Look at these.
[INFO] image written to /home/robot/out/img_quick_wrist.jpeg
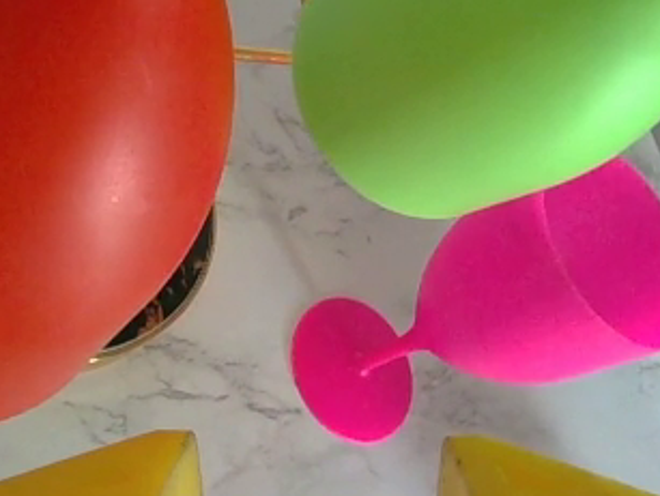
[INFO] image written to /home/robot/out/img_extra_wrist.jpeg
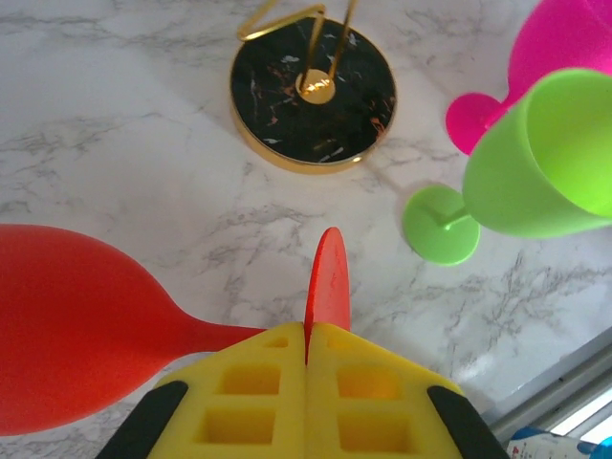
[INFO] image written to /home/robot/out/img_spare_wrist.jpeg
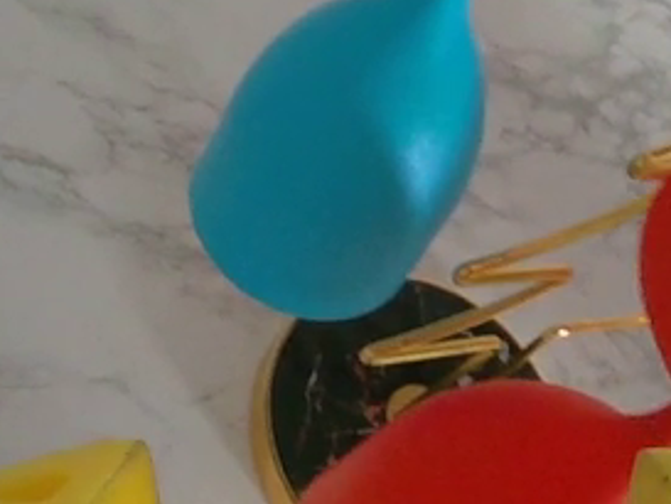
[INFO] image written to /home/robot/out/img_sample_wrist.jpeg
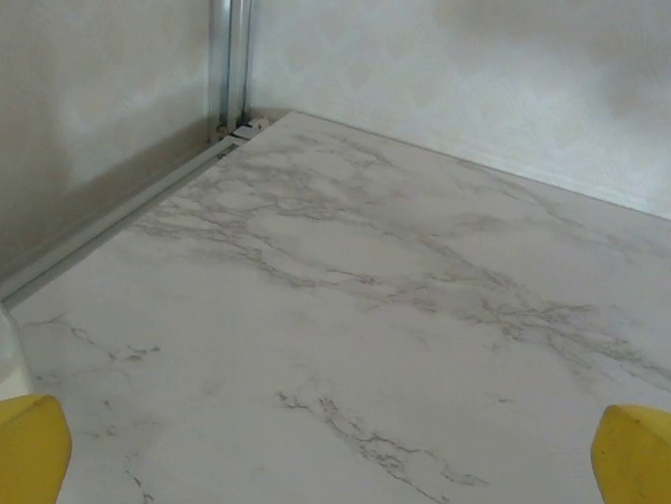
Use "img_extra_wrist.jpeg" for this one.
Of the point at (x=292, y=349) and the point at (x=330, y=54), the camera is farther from the point at (x=330, y=54).
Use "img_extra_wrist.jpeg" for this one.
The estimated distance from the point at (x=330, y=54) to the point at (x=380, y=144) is 95 millimeters.
